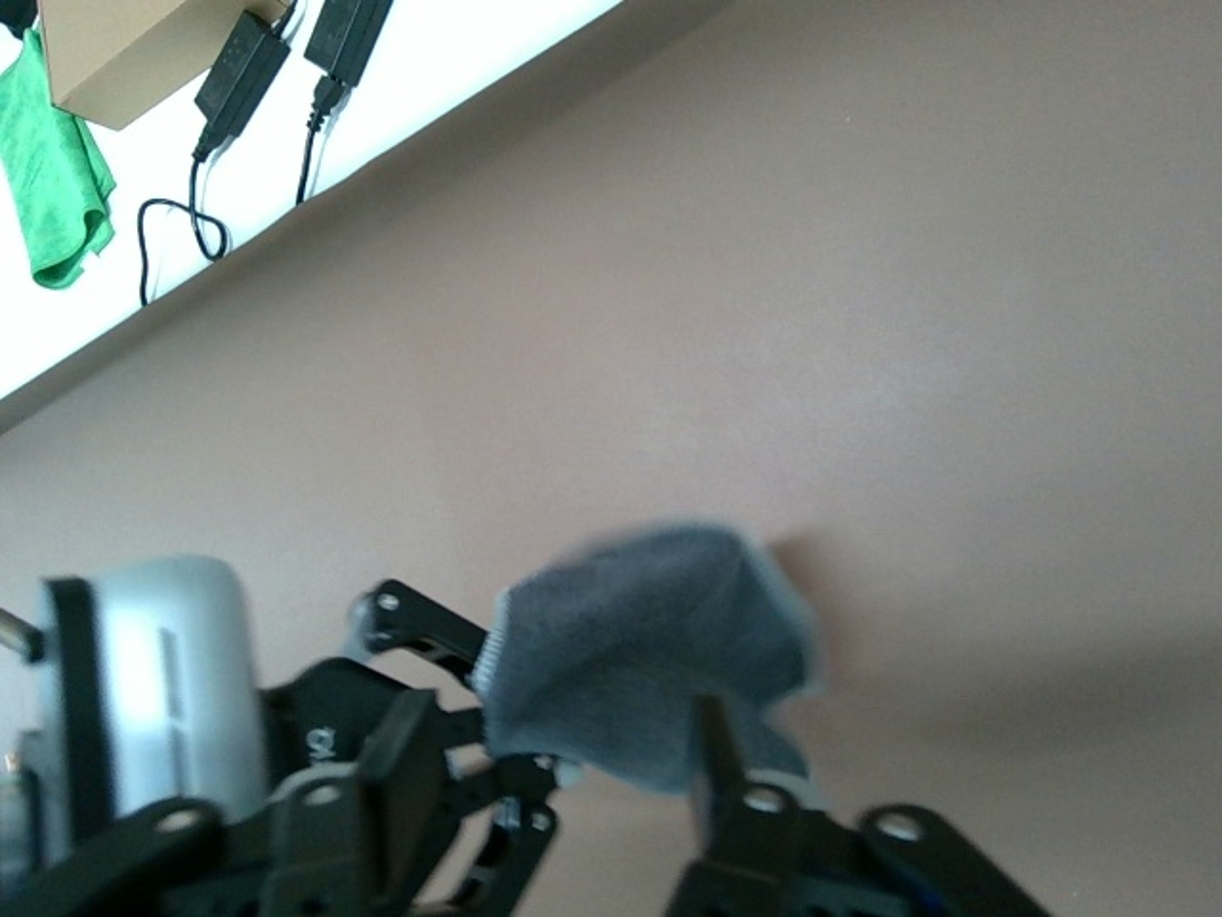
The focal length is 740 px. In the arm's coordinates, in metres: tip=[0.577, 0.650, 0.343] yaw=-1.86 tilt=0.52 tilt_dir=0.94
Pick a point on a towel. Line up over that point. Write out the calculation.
Towel: at (604, 648)
Where the gripper would land: (649, 686)
Gap right in the picture: about -0.010 m
Gap up in the picture: about 0.012 m
Picture right, in the arm's axes = (cos(yaw), sin(yaw)) = (cos(-1.86), sin(-1.86)) = (-0.285, -0.958)
Picture up, in the arm's axes = (-sin(yaw), cos(yaw)) = (0.958, -0.285)
Move = gap right * picture right + gap up * picture up = -0.010 * (-0.285, -0.958) + 0.012 * (0.958, -0.285) = (0.014, 0.006) m
New position = tip + move = (0.577, 0.650) + (0.014, 0.006) = (0.591, 0.656) m
Length of the move = sqrt(0.014^2 + 0.006^2) = 0.015 m
Lined up before the move (within 0.02 m)? 0.015 < 0.02, so yes
